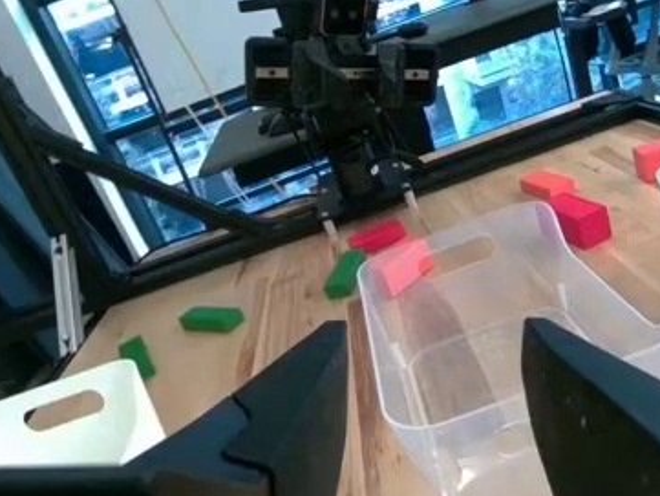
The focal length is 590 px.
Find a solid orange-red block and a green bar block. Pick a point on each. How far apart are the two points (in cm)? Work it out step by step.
Solid orange-red block: pixel (543, 178), depth ≈ 63.3 cm
Green bar block: pixel (205, 319), depth ≈ 59.0 cm
Gap across the image ≈ 37.8 cm
Depth gap = 63.3 - 59.0 = 4.3 cm
Total distance = sqrt(gap across the image^2 + depth gap^2) = sqrt(37.8^2 + 4.3^2) = 38.0 cm
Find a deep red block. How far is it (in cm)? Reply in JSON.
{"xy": [584, 218], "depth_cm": 49.1}
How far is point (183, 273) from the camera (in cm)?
76.4
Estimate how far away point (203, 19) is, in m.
2.792
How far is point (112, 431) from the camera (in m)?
0.397
